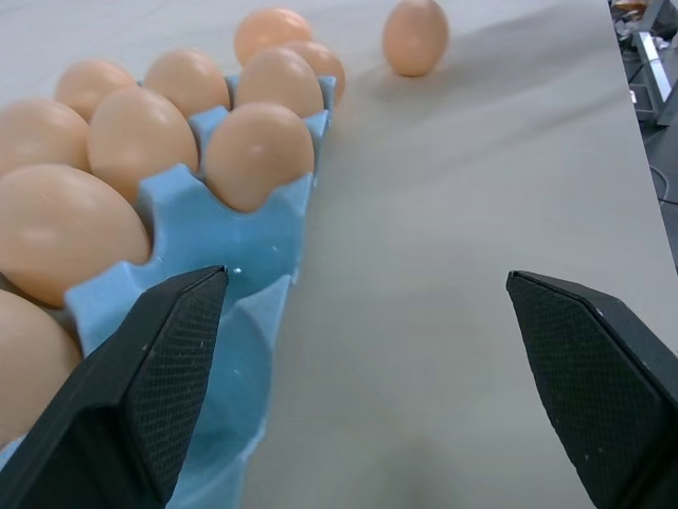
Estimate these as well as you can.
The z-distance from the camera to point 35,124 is 15.9 cm.
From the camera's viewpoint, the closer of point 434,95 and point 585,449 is point 585,449.
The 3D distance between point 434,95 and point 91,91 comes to 18.2 cm.
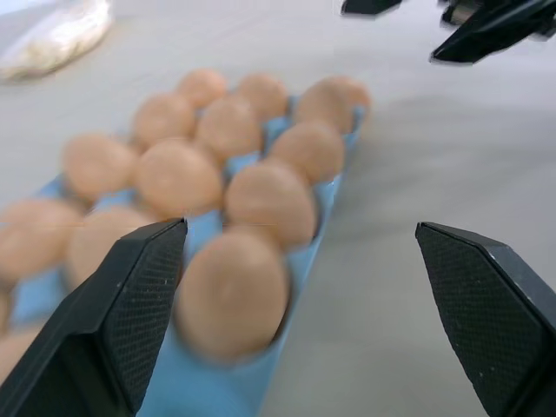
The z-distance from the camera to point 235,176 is 15.6 cm.
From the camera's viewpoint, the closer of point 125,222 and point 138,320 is point 138,320.
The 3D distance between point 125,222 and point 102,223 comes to 0.9 cm.
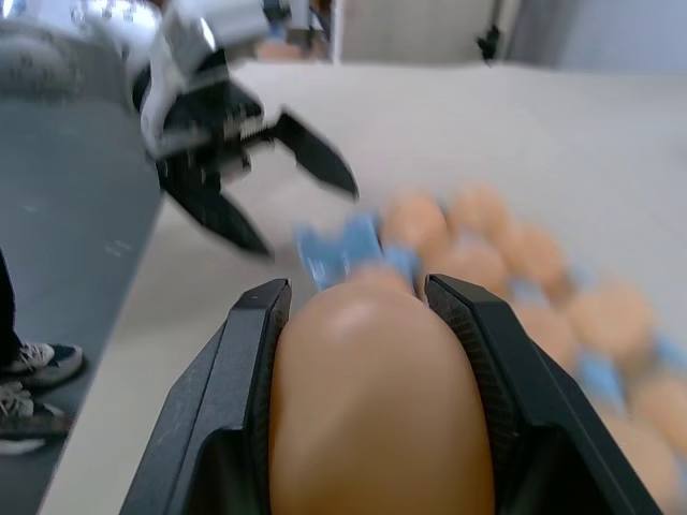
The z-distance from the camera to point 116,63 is 24.7 cm.
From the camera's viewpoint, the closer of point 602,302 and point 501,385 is point 501,385.
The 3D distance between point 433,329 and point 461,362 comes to 0.7 cm.
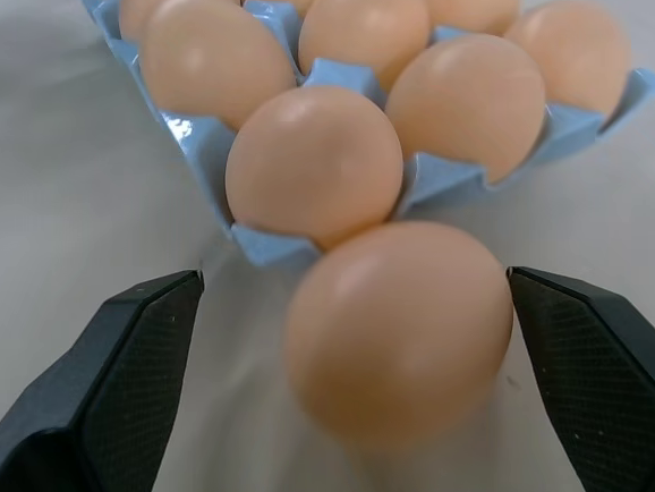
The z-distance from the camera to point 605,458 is 6.6 cm.
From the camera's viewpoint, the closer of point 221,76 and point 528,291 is point 528,291.
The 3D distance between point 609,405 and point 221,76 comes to 10.8 cm.
